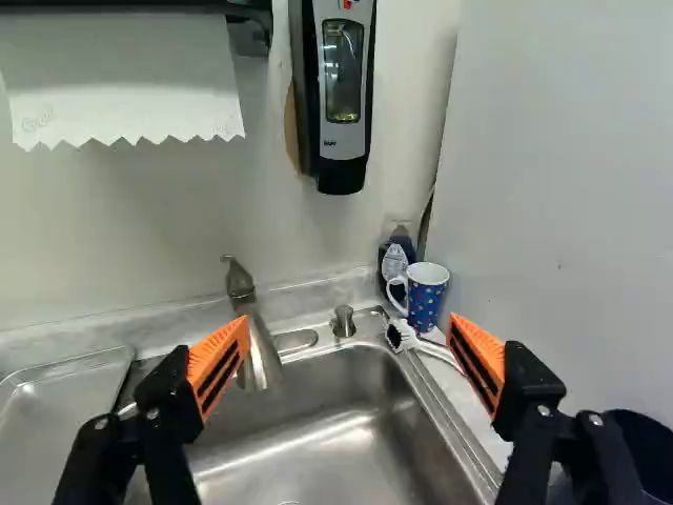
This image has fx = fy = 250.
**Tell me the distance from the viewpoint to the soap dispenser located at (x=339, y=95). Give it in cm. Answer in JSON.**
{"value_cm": 36.5}

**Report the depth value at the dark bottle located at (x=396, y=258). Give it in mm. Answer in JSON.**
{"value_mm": 563}

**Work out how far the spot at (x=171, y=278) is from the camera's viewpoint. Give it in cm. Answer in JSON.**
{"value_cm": 50.6}

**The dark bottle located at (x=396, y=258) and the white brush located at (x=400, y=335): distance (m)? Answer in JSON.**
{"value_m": 0.166}

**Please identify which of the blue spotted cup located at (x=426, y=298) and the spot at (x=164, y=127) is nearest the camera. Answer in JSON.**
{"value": "spot at (x=164, y=127)"}

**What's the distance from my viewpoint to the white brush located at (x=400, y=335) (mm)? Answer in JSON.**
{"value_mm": 503}

